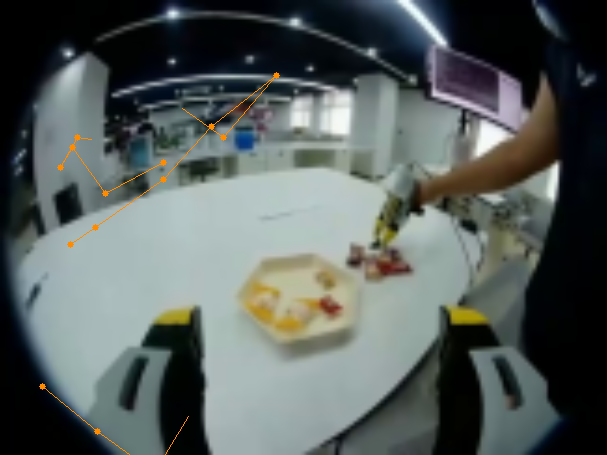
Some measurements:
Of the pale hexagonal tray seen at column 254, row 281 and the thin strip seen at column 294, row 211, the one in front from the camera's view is the pale hexagonal tray.
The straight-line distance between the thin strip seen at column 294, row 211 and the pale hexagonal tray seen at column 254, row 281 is 1.3 feet.
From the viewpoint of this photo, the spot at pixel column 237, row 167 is 7.8 feet away.
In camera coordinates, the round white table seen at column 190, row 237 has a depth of 1.7 feet.
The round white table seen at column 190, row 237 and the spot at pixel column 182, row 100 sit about 23.4 feet from each other.
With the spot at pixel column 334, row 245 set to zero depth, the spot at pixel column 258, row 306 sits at -0.8 feet.
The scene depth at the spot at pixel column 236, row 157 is 7.7 feet.
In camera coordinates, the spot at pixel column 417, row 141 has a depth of 13.4 feet.
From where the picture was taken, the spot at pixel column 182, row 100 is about 15.0 feet away.
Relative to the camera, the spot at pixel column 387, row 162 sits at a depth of 14.7 feet.
